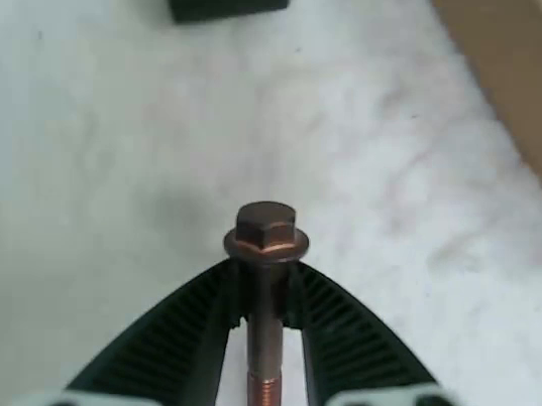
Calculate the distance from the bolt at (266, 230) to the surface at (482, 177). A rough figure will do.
9 centimeters.

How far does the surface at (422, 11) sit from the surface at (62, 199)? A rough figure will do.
13 centimeters.

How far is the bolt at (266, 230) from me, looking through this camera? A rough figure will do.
11 centimeters.

